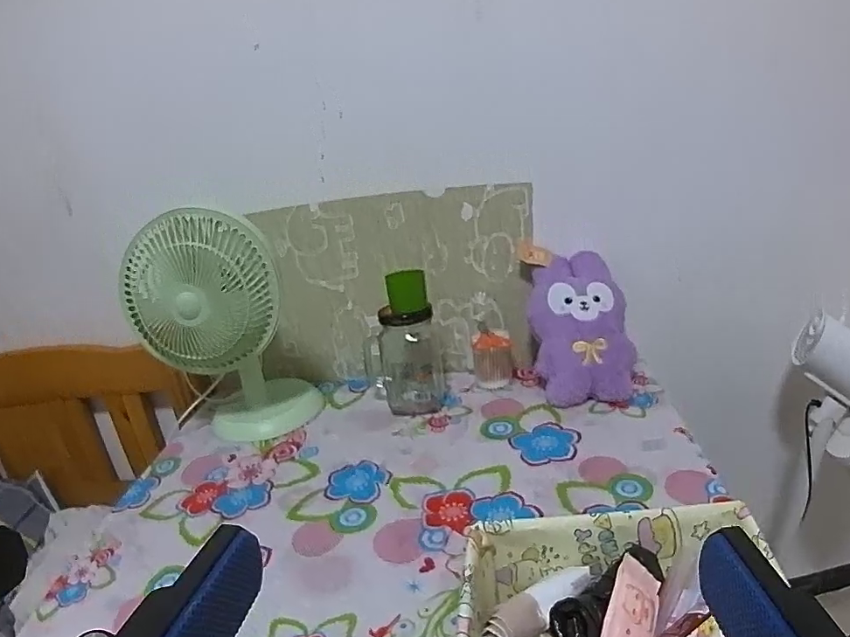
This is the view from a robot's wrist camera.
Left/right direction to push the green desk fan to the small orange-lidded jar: right.
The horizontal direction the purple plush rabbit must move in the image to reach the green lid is left.
